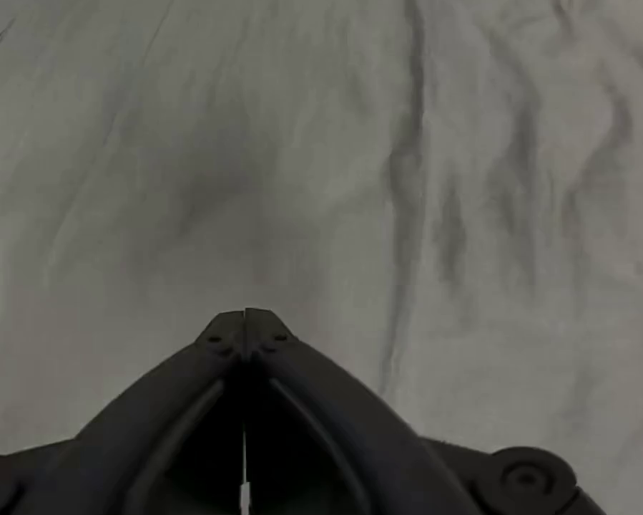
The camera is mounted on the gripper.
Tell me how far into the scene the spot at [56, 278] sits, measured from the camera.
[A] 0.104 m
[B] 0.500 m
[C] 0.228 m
C
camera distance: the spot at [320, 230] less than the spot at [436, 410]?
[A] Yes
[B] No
B
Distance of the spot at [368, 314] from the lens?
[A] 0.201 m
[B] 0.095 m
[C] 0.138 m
A
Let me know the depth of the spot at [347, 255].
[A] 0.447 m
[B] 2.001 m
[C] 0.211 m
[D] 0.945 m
C
